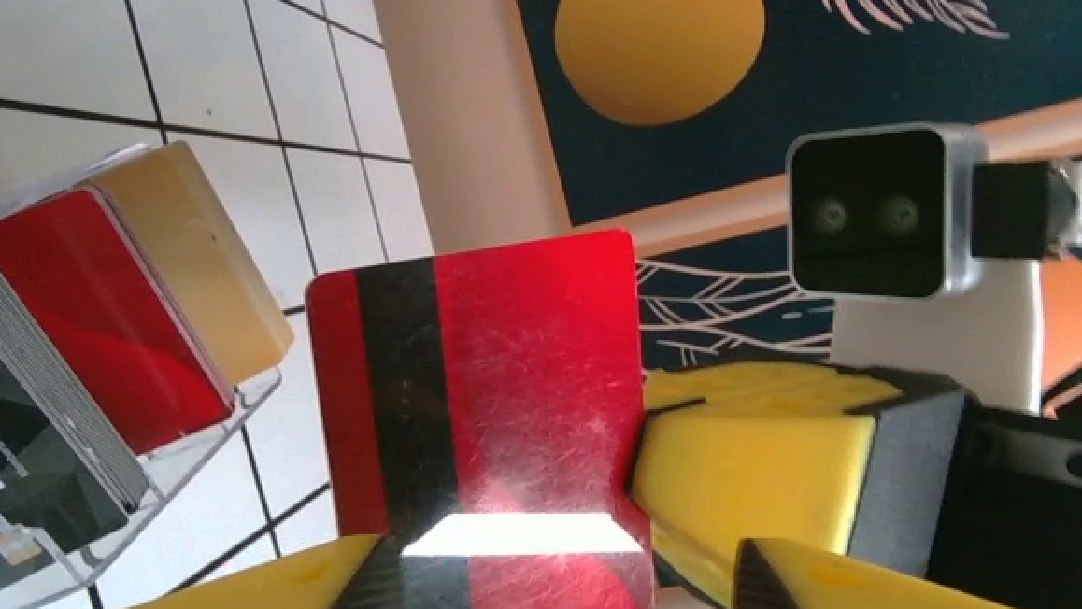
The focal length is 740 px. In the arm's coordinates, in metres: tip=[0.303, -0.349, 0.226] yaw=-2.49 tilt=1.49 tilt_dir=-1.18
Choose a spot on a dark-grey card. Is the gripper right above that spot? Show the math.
Dark-grey card: pixel (19, 447)
Spot straight below the gripper: left of the picture
Offset right in the picture ≈ 0.025 m
Offset up in the picture ≈ 0.075 m
Picture right, in the arm's axes = (cos(yaw), sin(yaw)) = (cos(-2.49), sin(-2.49)) = (-0.795, -0.606)
Picture up, in the arm's axes = (-sin(yaw), cos(yaw)) = (0.606, -0.795)
Move = offset right × picture right + offset up × picture up = 0.025 × (-0.795, -0.606) + 0.075 × (0.606, -0.795) = (0.026, -0.075) m
New position = tip + move = (0.303, -0.349) + (0.026, -0.075) = (0.329, -0.424) m
Distance to move = √(0.026² + (-0.075)²) = 0.079 m
Lined up (within 0.02 m)? 0.079 ≥ 0.02, so no
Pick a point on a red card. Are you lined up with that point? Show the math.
Red card: pixel (507, 411)
Spot straight below the gripper: left of the picture
Offset right in the picture ≈ -0.006 m, ignoring height (the point only appears right of the landing spot because of the viewpoint)
Offset up in the picture ≈ 0.023 m
Picture right, in the arm's axes = (cos(yaw), sin(yaw)) = (cos(-2.49), sin(-2.49)) = (-0.795, -0.606)
Picture up, in the arm's axes = (-sin(yaw), cos(yaw)) = (0.606, -0.795)
Move = offset right × picture right + offset up × picture up = -0.006 × (-0.795, -0.606) + 0.023 × (0.606, -0.795) = (0.019, -0.015) m
New position = tip + move = (0.303, -0.349) + (0.019, -0.015) = (0.322, -0.364) m
Distance to move = √(0.019² + (-0.015)²) = 0.024 m
Lined up (within 0.02 m)? 0.024 ≥ 0.02, so no
